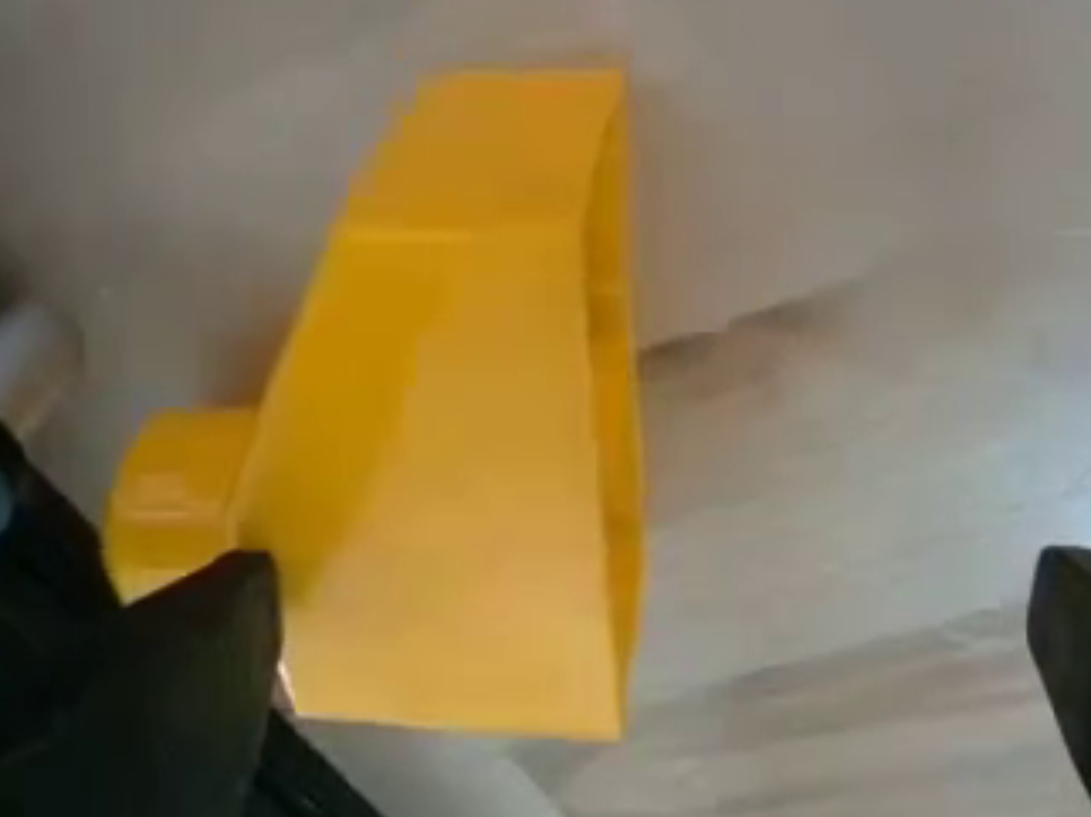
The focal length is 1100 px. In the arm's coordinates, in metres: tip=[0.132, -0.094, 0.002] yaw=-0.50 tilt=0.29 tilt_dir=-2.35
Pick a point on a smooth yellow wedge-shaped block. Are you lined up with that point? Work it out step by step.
Smooth yellow wedge-shaped block: at (472, 472)
Spot straight below the gripper: (677, 440)
Offset right in the image: about -0.018 m
Offset up in the image: about 0.021 m (as if seen from straight overhead; perspective puts the point's pixel below the landing spot)
Image right, in the arm's axes = (cos(yaw), sin(yaw)) = (cos(-0.50), sin(-0.50)) = (0.878, -0.479)
Image up, in the arm's axes = (-sin(yaw), cos(yaw)) = (0.479, 0.878)
Move = offset right * image right + offset up * image up = -0.018 * (0.878, -0.479) + 0.021 * (0.479, 0.878) = (-0.006, 0.027) m
Target = tip + move = (0.132, -0.094) + (-0.006, 0.027) = (0.126, -0.067) m
Length of the move = sqrt((-0.006)^2 + 0.027^2) = 0.028 m
Lined up (within 0.02 m)? 0.028 >= 0.02, so no
